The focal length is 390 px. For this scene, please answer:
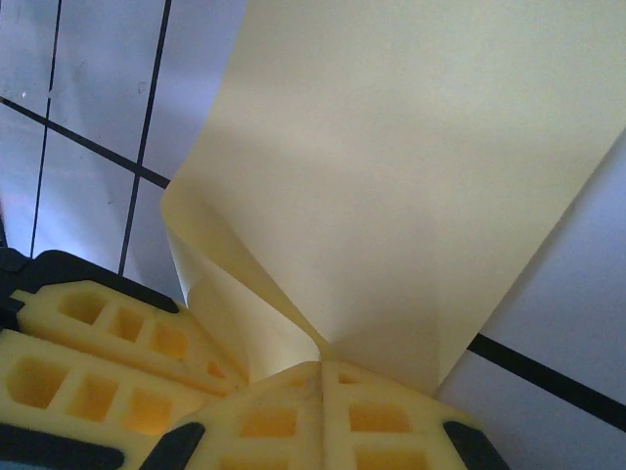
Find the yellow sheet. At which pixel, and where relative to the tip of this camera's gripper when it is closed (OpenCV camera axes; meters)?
(392,176), offset (0.016, -0.048, -0.008)

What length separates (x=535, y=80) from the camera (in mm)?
68

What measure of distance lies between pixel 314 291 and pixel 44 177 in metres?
0.189

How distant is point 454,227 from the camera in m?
0.078

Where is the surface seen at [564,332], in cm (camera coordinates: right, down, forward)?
(4.4, 1.6, 6.6)

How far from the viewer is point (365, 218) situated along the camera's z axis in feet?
0.295

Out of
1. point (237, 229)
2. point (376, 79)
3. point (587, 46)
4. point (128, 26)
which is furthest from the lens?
point (128, 26)

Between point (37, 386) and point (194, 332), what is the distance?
0.132 feet

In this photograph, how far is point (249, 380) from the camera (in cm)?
11.2

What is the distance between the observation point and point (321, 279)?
9.8 centimetres

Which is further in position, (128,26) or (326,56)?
(128,26)

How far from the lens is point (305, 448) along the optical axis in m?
0.057

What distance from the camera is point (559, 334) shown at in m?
0.067

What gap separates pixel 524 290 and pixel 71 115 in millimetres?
207

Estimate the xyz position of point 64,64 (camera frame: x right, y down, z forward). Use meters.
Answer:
(-0.124, -0.087, 0.191)

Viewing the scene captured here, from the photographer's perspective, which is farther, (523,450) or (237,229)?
(237,229)

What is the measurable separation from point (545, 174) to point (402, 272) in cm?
3.3

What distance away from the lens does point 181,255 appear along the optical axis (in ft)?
0.393
